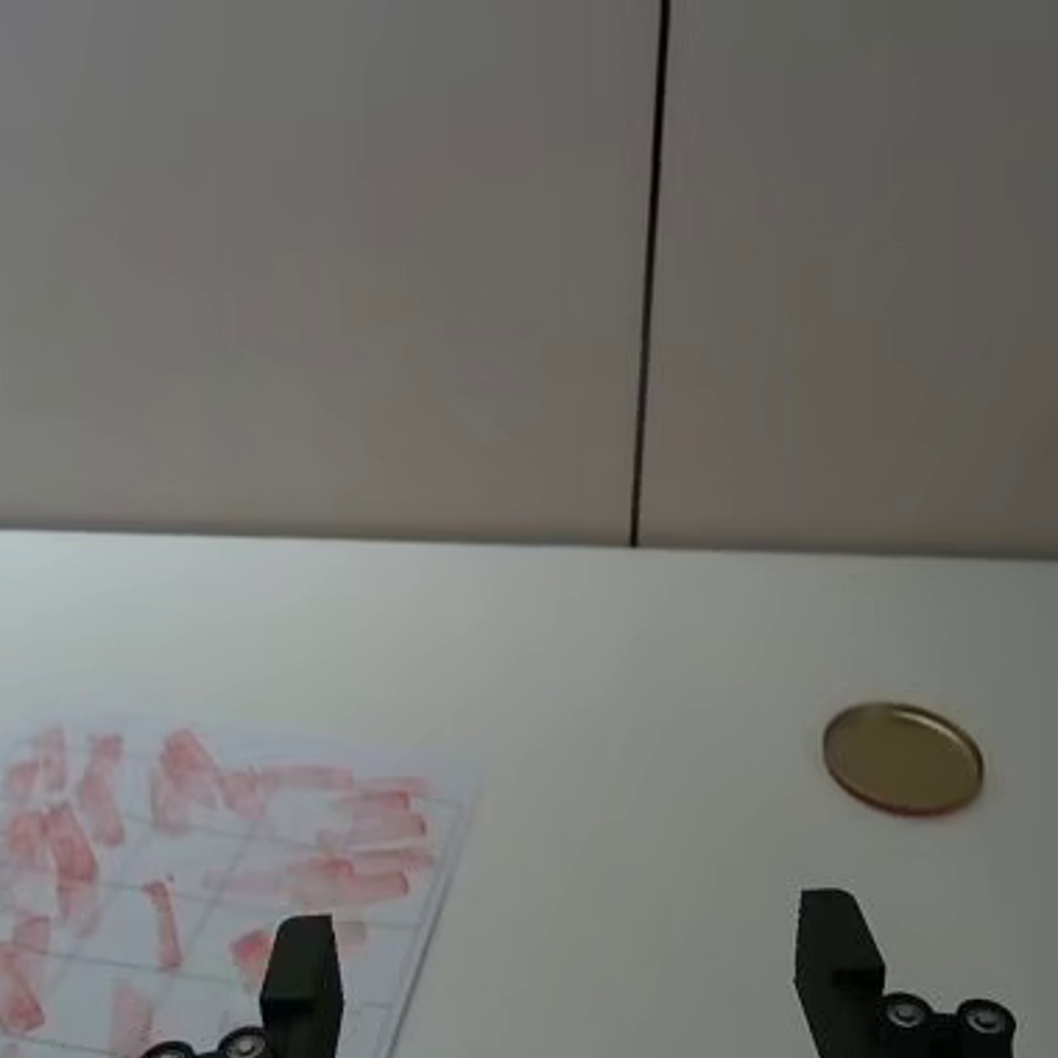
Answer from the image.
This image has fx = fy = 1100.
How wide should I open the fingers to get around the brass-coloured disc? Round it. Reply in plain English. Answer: Maybe 6 cm.
